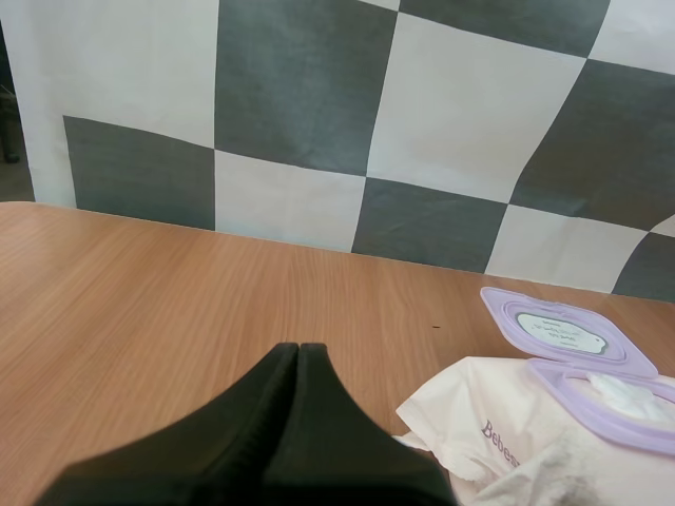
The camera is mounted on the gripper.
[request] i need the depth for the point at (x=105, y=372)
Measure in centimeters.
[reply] Approx. 26.8 centimetres.
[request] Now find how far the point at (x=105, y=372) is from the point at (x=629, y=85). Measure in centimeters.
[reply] Approx. 45.6 centimetres.
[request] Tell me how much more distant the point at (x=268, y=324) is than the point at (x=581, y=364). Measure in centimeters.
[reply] Approx. 9.9 centimetres.
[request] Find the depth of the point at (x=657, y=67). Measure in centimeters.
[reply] Approx. 32.8 centimetres.
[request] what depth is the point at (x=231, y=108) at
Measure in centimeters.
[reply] Approx. 39.1 centimetres.
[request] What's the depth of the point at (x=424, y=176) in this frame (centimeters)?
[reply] Approx. 42.5 centimetres.
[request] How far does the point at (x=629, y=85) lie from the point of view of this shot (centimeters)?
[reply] Approx. 33.8 centimetres.
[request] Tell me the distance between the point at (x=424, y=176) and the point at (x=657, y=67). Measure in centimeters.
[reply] Approx. 20.8 centimetres.
